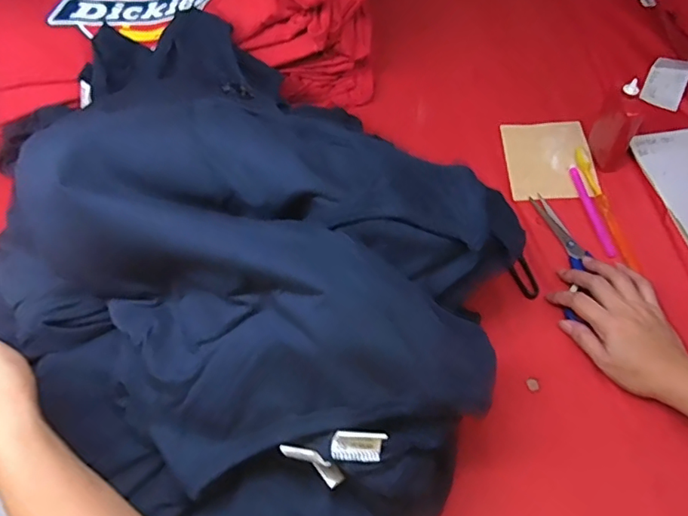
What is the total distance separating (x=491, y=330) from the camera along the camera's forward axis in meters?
0.524

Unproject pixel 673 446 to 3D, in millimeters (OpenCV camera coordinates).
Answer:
(295, 169, 445)

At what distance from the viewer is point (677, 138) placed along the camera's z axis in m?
0.605

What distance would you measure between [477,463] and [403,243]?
22.2cm

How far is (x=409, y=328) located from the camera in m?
0.362

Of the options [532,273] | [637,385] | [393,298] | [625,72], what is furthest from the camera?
[625,72]

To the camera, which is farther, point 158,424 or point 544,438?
point 544,438

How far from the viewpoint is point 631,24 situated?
2.376ft

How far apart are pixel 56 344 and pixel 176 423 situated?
0.149 m

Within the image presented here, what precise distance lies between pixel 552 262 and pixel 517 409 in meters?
0.169

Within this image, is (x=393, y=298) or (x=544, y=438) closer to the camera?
(x=393, y=298)

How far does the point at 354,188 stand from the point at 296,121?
0.108 metres

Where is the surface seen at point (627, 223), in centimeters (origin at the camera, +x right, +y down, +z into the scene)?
(33.1, -4.0, 57.1)

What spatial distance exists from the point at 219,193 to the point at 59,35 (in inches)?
17.92

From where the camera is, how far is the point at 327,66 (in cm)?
67.8

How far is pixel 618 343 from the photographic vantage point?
0.463 meters

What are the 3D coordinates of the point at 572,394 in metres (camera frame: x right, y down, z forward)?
(0.222, 0.131, 0.486)

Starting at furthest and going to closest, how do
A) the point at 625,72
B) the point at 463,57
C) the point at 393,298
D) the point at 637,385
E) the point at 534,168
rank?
1. the point at 463,57
2. the point at 625,72
3. the point at 534,168
4. the point at 637,385
5. the point at 393,298

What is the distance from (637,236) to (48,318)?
1.968ft

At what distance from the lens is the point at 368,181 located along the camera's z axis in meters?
0.428

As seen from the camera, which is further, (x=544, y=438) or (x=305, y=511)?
(x=544, y=438)

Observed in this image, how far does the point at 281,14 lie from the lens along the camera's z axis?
62.1cm

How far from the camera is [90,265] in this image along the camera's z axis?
438 mm
